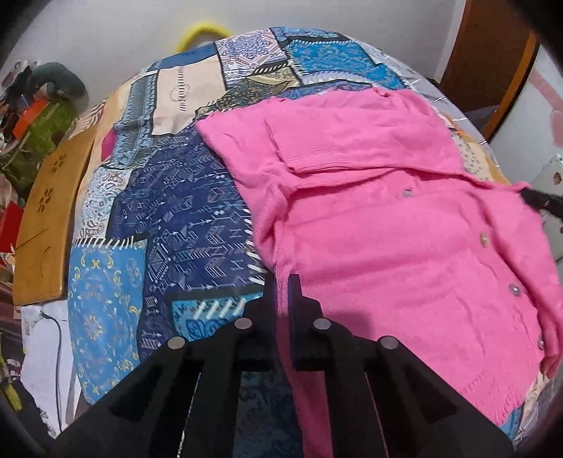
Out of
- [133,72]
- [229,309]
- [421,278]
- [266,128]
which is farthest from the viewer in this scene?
[133,72]

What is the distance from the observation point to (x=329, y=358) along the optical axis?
0.063 metres

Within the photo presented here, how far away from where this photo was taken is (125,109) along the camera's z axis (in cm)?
35.0

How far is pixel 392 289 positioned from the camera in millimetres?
116

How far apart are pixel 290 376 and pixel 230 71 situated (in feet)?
1.788

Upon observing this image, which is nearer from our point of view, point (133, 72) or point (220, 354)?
point (220, 354)

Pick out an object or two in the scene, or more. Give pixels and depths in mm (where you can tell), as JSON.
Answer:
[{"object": "yellow ring", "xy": [199, 30]}, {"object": "wooden door", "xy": [489, 59]}, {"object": "patchwork blanket", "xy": [169, 218], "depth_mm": 186}, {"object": "small pink knit cardigan", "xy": [387, 218], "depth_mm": 143}, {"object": "wooden board", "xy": [46, 225]}]

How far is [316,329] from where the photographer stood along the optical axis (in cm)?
7.2

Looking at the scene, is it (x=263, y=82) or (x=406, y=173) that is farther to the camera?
(x=263, y=82)

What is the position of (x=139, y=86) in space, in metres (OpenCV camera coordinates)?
(-0.367, -0.360, 0.375)

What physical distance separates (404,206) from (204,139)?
206mm

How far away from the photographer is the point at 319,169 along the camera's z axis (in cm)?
17.4

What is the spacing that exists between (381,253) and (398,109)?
222 millimetres

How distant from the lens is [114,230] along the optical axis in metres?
0.209

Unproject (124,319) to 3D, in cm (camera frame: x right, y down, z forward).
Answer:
(-16.2, 9.5, 16.4)

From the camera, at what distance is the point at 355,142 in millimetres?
184

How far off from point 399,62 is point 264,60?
436mm

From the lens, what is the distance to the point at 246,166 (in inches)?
7.55
